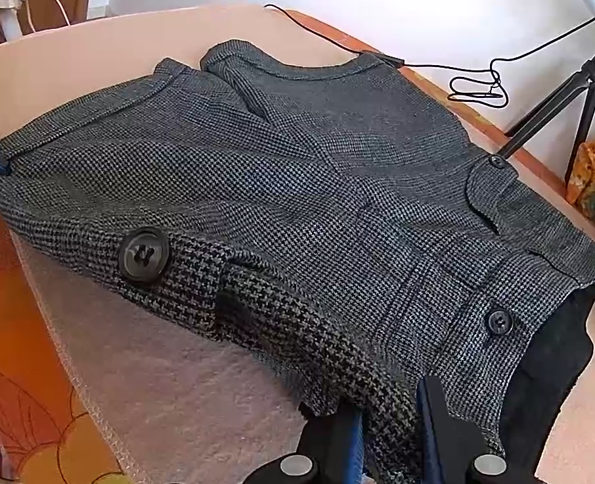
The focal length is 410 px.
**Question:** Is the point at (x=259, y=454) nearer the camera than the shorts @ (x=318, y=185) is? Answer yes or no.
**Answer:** yes

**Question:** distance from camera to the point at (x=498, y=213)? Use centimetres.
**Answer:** 32.8 cm

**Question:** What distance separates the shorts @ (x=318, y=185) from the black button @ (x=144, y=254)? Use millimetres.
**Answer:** 161 mm

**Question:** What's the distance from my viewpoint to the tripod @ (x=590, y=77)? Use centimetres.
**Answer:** 37.4 cm

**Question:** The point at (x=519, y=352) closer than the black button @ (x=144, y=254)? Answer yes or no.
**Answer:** no

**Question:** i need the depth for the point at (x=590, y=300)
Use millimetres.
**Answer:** 284 mm

